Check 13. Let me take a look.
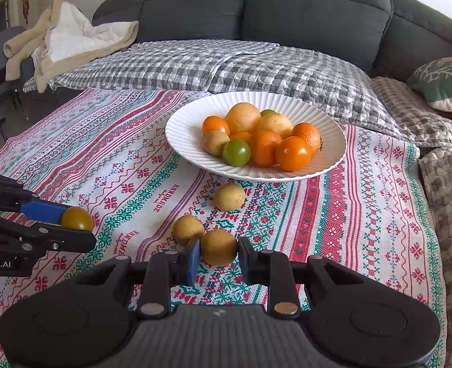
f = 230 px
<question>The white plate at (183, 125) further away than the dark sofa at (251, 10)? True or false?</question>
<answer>false</answer>
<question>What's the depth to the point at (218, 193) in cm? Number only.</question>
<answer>20.3</answer>
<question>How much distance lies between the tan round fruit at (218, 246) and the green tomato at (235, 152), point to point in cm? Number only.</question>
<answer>10.3</answer>
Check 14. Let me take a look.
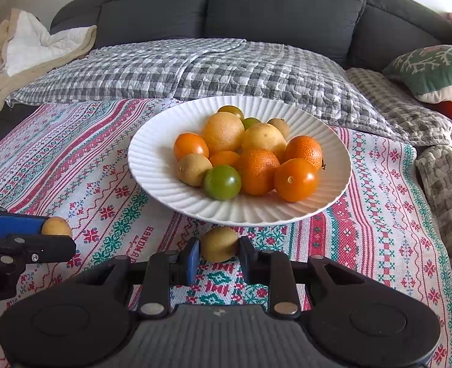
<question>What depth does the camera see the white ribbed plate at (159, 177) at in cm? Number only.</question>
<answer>17.9</answer>
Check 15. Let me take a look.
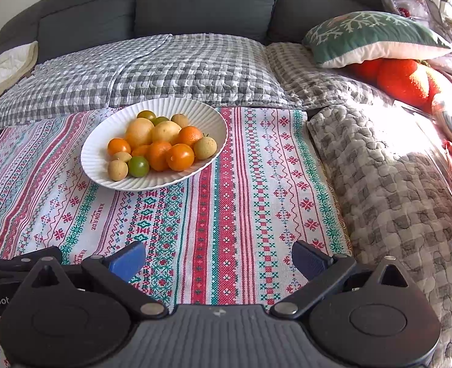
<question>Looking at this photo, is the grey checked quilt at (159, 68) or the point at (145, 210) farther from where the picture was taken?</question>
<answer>grey checked quilt at (159, 68)</answer>
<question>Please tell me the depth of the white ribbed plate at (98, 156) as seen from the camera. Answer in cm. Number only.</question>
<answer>28.3</answer>
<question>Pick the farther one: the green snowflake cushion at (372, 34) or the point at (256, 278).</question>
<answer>green snowflake cushion at (372, 34)</answer>
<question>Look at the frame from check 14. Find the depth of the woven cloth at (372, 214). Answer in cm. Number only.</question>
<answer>18.9</answer>
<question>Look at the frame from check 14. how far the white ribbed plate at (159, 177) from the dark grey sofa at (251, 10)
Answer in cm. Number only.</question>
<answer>78.5</answer>
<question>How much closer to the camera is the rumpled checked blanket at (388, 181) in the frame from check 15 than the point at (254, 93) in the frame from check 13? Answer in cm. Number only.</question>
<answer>10.8</answer>
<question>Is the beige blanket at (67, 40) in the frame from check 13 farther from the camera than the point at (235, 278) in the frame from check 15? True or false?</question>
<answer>true</answer>
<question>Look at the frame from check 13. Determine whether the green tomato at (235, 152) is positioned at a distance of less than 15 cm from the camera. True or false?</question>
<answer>false</answer>
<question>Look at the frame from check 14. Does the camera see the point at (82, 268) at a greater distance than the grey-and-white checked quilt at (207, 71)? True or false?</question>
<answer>false</answer>
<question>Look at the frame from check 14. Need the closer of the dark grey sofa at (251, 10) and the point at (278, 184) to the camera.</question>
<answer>point at (278, 184)</answer>
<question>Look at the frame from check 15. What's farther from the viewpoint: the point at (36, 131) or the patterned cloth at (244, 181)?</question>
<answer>point at (36, 131)</answer>
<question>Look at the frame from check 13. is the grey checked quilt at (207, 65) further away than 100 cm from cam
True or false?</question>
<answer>false</answer>
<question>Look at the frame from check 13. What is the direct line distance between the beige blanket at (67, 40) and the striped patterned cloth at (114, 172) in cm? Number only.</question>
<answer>117.3</answer>
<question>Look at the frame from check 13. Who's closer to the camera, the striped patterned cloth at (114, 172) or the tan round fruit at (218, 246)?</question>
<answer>tan round fruit</answer>
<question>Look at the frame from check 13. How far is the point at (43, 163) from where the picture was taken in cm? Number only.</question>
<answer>26.6</answer>
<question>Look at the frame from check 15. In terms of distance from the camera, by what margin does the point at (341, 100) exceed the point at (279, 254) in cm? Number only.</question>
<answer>13.5</answer>
